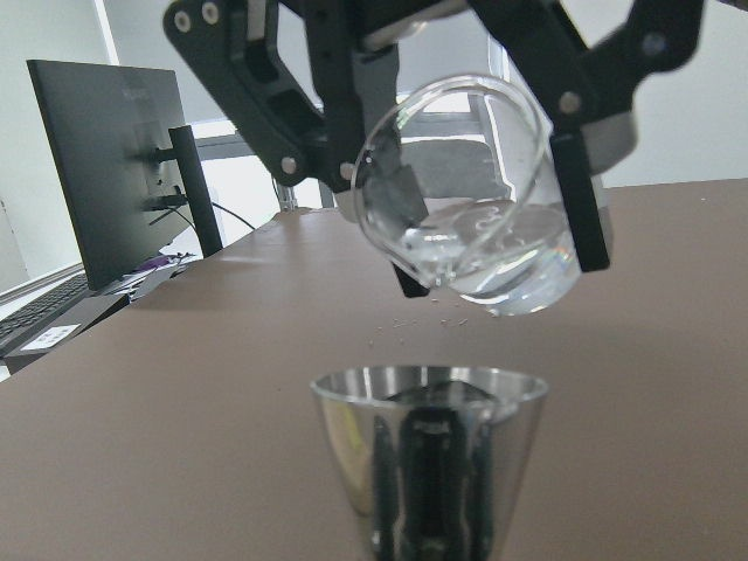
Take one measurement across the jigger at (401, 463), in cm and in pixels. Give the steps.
Actual size ≈ 5.4 cm
Edge pixels: (334, 463), (525, 463)
Apparent size = 525 − 334 = 191 px
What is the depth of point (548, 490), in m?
0.346
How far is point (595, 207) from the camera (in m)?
0.146
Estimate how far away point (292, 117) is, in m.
0.173
